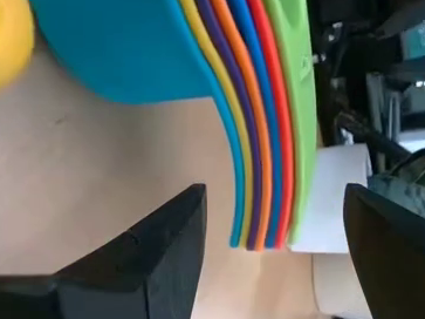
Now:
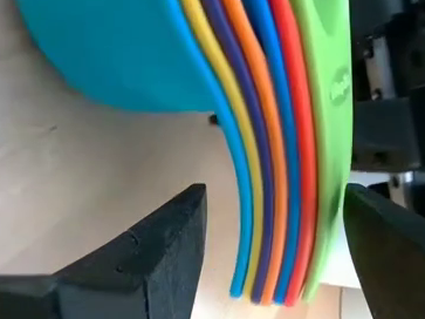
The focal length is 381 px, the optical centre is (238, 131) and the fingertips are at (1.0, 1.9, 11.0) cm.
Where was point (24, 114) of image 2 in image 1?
[35, 109]
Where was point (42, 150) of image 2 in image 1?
[54, 142]
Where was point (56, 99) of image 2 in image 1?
[62, 94]
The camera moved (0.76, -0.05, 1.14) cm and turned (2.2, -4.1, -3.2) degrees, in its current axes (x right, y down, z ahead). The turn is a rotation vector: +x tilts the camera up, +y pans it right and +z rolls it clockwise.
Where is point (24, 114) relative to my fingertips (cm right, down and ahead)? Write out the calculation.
Match in image 1: (35, 109)
Lens distortion: small
Without the rotation = (35, 109) rotated by (-2.2, 4.1, 3.2) degrees = (70, 114)
Shift in x = 70 - 24 = 46 px
Pixels from centre = 70 - 238 = -168 px
Depth = (focal length * move right - pixels from centre * move ahead) / shift = (381 * 0.76 - (-168) * 1.14) / 46 = (289.56 - (-191.52)) / 46 = 481.08 / 46 = 10.5 cm
Right of the camera = (x - centre x) * depth / focal length = (24 - 238) * 10.5 / 381 = -5.9 cm
Down from the camera = (y - centre y) * depth / focal length = (114 - 131) * 10.5 / 381 = -0.5 cm
From the fingertips = (right, down, depth) - fingertips = (-5.9, -0.5, 10.5) - (1.0, 1.9, 11.0) = (-6.9, -2.4, -0.5) cm
Between the fingers? no
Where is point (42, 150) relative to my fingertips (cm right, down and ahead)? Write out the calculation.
Match in image 1: (54, 142)
Lens distortion: small
Without the rotation = (54, 142) rotated by (-2.2, 4.1, 3.2) degrees = (86, 147)
Shift in x = 86 - 42 = 44 px
Pixels from centre = 86 - 238 = -152 px
Depth = (focal length * move right - pixels from centre * move ahead) / shift = (381 * 0.76 - (-152) * 1.14) / 44 = (289.56 - (-173.28)) / 44 = 462.84 / 44 = 10.5 cm
Right of the camera = (x - centre x) * depth / focal length = (42 - 238) * 10.5 / 381 = -5.4 cm
Down from the camera = (y - centre y) * depth / focal length = (150 - 131) * 10.5 / 381 = 0.5 cm
From the fingertips = (right, down, depth) - fingertips = (-5.4, 0.5, 10.5) - (1.0, 1.9, 11.0) = (-6.4, -1.4, -0.5) cm
Between the fingers? no
